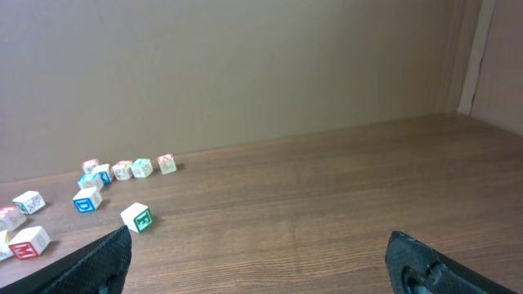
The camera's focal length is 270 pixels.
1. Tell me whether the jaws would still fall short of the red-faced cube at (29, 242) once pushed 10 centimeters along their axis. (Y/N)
Y.
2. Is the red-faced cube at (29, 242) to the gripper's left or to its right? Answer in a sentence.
Aligning the TCP with the red-faced cube at (29, 242) requires a shift to the left.
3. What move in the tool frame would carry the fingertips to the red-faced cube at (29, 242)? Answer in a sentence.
Move the gripper 32.4 centimeters left, 20.5 centimeters down and 20.6 centimeters forward.
